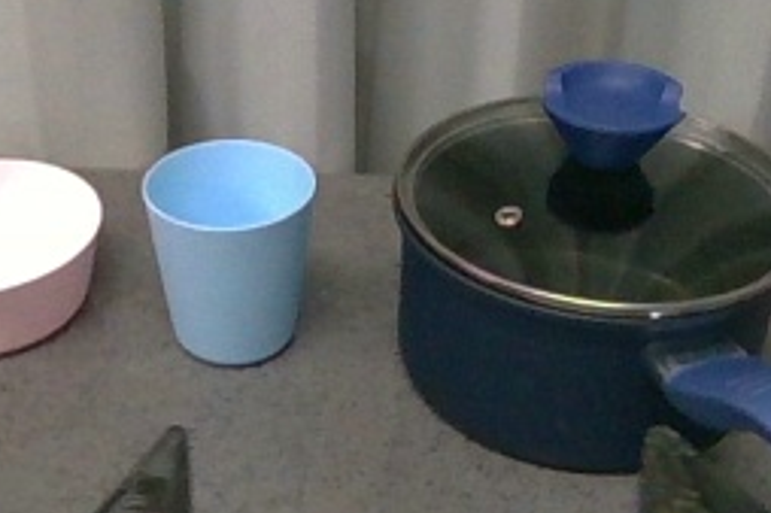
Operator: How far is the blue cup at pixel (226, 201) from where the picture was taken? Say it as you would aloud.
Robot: fifty-eight centimetres
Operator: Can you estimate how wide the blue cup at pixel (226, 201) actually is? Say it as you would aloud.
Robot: six centimetres
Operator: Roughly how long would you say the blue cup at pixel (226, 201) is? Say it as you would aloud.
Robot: ten centimetres
